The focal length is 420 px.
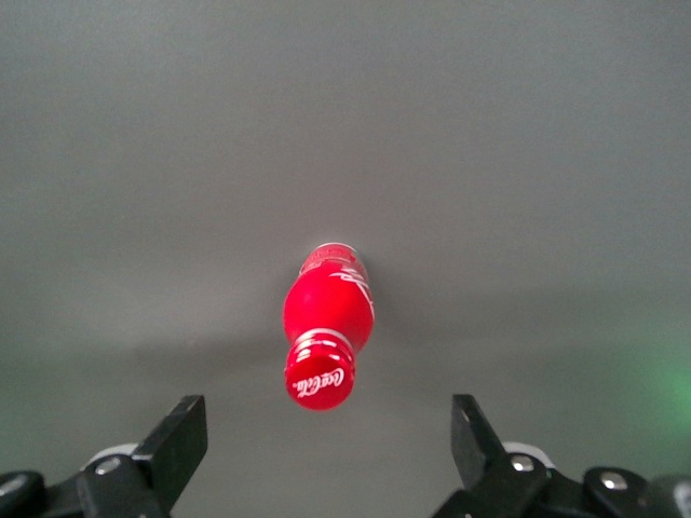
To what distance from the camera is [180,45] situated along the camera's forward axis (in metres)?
0.30

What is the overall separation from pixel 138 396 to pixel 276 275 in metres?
0.17

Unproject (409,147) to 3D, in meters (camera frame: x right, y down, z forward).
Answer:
(0.046, -0.087, 0.320)

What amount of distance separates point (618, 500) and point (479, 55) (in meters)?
0.30

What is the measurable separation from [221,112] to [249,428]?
27.1cm

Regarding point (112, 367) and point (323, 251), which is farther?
point (112, 367)

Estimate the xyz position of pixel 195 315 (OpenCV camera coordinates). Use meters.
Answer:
(-0.129, 0.047, 0.347)

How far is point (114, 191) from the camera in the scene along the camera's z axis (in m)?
0.32

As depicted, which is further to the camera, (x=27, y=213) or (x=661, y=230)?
(x=661, y=230)

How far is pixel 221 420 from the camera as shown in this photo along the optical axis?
37.2cm

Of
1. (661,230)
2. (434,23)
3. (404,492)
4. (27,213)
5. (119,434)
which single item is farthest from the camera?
(404,492)

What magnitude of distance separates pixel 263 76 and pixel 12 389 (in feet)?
1.12

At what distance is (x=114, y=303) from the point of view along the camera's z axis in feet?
1.12

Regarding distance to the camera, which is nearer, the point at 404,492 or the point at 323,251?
the point at 323,251

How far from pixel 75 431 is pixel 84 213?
0.20 meters

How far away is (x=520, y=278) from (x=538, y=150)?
0.10m

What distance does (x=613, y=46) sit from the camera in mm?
308

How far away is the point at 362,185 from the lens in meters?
0.33

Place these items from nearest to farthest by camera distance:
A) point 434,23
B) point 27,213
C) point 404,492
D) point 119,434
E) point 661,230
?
point 434,23
point 27,213
point 661,230
point 119,434
point 404,492

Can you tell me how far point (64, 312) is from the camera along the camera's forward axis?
341 millimetres

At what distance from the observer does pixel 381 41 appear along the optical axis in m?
0.30

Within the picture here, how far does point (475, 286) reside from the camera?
351 millimetres

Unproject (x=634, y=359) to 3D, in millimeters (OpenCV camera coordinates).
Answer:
(258, 91, 375)
